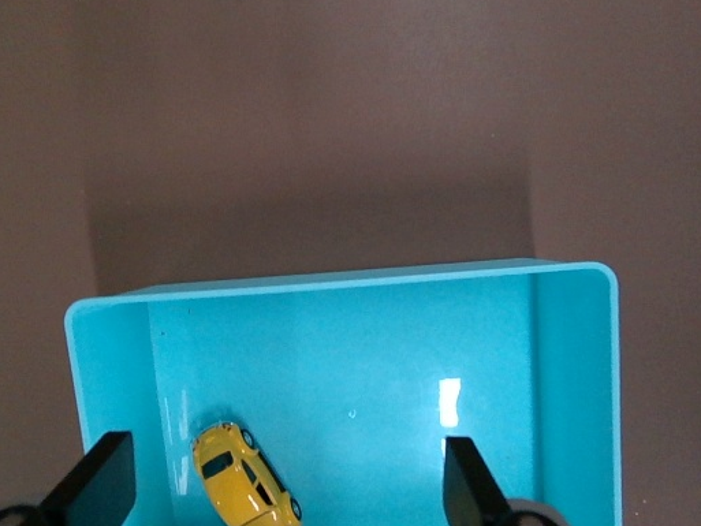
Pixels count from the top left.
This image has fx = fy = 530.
Depth estimate for the bin located at (476, 335), please. Tell me briefly. Maybe 40.8 cm.
Let me know whether the car located at (248, 485) is farther from the camera than 20 cm. (Y/N) Y
How far away does the point at (584, 383) sit from the point where this was shot? Tell me briefly. The camera is 34.5 cm from the point at (584, 383).
Give me the range from the camera to the point at (2, 49). Tell me briefly. It's about 37.7 cm away.
